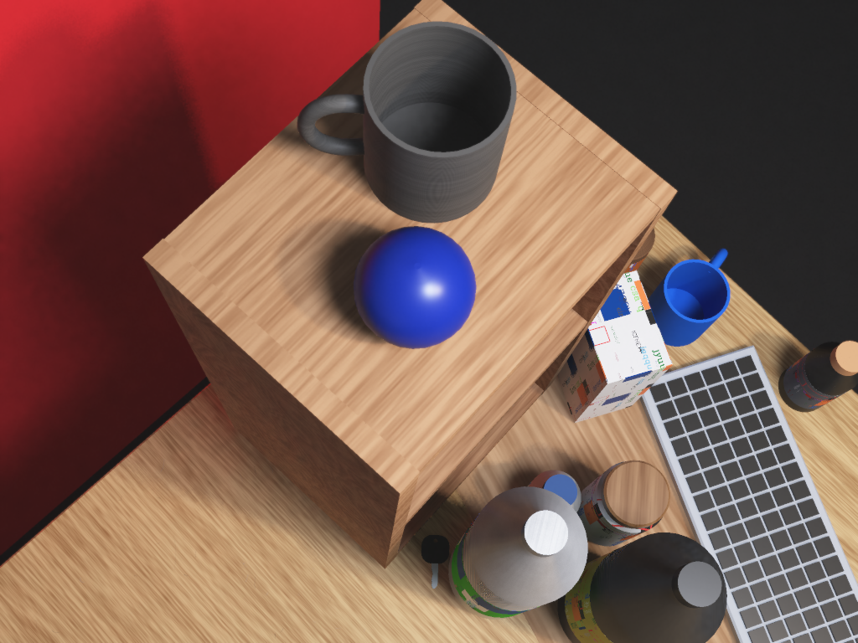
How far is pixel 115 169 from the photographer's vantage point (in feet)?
3.832

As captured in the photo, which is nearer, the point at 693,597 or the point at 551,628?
the point at 693,597

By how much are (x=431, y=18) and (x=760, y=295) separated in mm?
1507

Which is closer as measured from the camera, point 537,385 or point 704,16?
point 537,385

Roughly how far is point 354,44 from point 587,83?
89.5 centimetres

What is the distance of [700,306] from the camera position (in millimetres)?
1124

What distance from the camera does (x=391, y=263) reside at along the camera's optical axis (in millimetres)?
561

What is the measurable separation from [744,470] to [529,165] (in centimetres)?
53.2

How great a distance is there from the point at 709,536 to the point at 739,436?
0.105 meters

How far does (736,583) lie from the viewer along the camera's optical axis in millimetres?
1025

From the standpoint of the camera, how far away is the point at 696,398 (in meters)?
1.079

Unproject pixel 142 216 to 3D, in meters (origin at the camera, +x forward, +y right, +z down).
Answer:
(1.297, -0.342, -0.126)

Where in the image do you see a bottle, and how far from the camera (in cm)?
(647, 594), 77.2 cm

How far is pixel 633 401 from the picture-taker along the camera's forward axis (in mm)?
1065

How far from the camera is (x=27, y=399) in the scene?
143.9 centimetres

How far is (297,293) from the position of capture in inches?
24.44

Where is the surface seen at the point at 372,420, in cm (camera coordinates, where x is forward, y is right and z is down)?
(60.1, -3.1, 5.5)

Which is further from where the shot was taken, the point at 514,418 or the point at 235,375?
the point at 514,418
